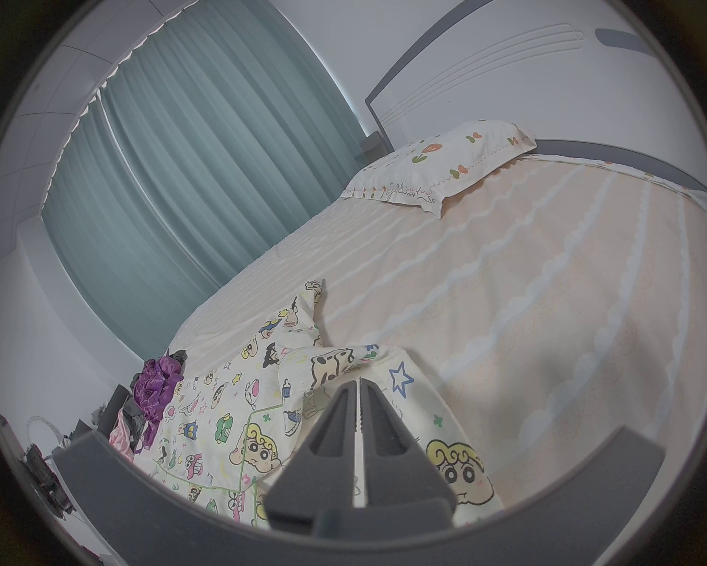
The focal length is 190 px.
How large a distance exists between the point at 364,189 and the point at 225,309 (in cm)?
72.5

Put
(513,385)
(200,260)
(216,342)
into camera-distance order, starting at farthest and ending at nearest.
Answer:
(200,260)
(216,342)
(513,385)

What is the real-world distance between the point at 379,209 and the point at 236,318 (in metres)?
0.52

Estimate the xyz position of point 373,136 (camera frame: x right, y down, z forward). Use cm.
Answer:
(13.2, -98.1, 108.1)

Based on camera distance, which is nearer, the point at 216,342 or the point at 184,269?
the point at 216,342

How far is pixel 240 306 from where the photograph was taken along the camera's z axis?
0.56m

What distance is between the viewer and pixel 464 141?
327mm

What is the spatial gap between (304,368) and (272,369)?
0.338 feet

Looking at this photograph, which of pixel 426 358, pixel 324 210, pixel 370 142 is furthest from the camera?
pixel 370 142

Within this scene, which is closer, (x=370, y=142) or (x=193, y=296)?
(x=370, y=142)

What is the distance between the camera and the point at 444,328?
0.16 m

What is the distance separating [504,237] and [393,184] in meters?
0.34

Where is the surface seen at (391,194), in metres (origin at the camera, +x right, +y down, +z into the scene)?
(0.100, -0.232, 0.465)

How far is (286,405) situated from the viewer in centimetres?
14.4

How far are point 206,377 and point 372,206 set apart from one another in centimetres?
62.9

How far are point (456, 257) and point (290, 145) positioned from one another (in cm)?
143.2

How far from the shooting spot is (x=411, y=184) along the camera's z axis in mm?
365

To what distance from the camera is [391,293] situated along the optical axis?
23.9cm

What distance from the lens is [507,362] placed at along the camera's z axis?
11.0 cm

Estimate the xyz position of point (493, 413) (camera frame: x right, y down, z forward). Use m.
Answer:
(0.093, 0.087, 0.093)

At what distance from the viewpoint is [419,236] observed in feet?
1.00

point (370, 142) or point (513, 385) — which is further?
point (370, 142)

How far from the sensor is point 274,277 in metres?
0.58
